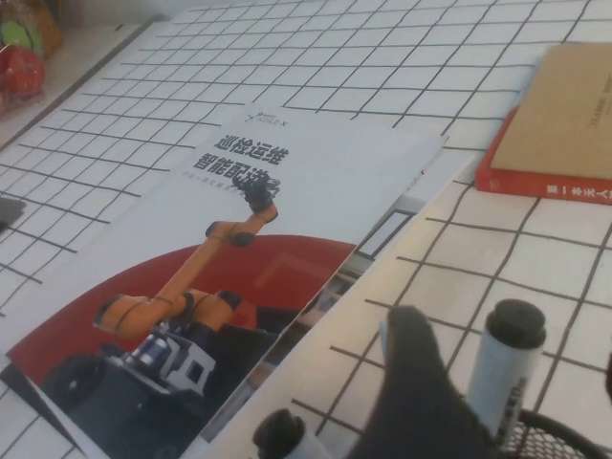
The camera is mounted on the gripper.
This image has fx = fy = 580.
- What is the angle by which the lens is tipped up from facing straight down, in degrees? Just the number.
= 52
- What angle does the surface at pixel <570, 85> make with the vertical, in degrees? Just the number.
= 88
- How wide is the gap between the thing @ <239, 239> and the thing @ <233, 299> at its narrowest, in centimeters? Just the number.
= 4.1
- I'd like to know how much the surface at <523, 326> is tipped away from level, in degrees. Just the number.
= 20
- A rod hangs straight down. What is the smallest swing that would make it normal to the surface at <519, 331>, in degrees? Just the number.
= 23
